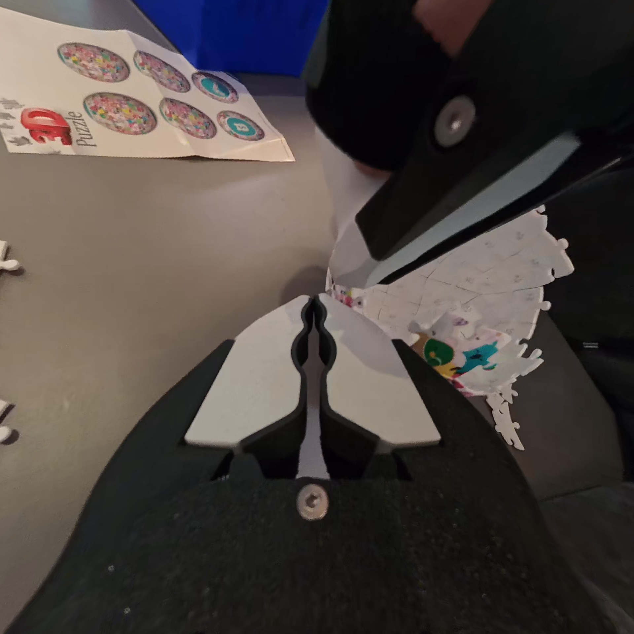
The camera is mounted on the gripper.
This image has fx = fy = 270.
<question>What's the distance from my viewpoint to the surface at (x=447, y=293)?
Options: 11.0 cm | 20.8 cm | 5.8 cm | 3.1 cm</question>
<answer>20.8 cm</answer>
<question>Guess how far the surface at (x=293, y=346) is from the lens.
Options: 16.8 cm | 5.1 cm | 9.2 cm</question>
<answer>9.2 cm</answer>
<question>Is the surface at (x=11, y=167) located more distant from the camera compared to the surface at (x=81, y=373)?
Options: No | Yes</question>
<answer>Yes</answer>
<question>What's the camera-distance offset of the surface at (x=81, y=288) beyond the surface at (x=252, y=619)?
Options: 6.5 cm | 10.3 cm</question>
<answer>10.3 cm</answer>
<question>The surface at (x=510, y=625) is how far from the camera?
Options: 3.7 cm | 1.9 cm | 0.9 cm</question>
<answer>3.7 cm</answer>
